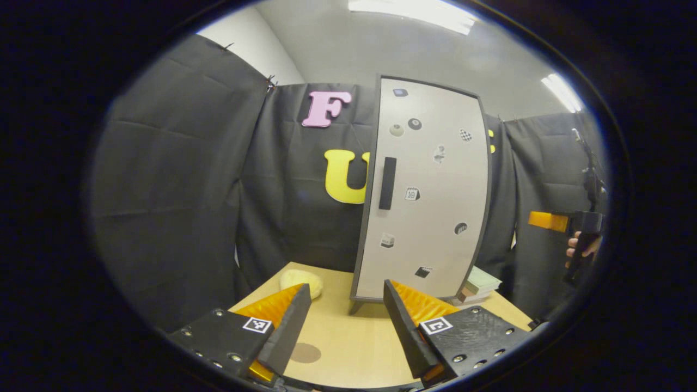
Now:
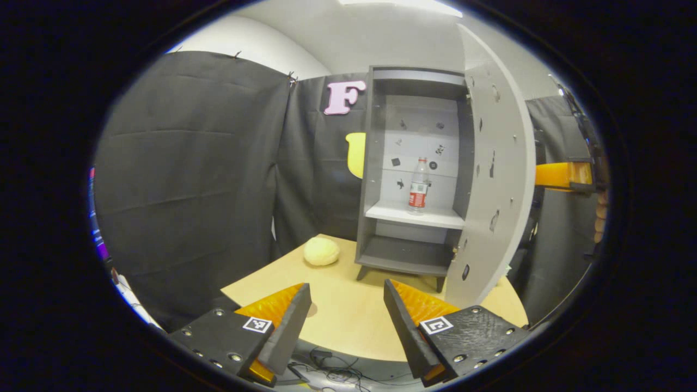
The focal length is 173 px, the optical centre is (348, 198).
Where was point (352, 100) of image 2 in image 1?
[334, 112]
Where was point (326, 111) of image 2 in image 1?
[305, 122]
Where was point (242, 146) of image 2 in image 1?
[205, 154]
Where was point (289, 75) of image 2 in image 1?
[269, 79]
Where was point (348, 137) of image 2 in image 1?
[327, 154]
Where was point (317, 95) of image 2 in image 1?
[296, 103]
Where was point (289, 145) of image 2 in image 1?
[258, 157]
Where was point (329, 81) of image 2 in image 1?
[312, 89]
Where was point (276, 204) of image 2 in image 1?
[239, 227]
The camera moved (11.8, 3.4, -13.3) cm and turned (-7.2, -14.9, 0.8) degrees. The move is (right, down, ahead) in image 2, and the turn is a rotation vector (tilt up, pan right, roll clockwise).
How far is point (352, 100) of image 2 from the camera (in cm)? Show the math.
Match in image 1: (334, 112)
Lens distortion: too large to triangulate
Depth by eye: about 99.8 cm
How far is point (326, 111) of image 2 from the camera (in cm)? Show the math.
Match in image 1: (305, 122)
Lens distortion: too large to triangulate
Depth by eye: about 105.8 cm
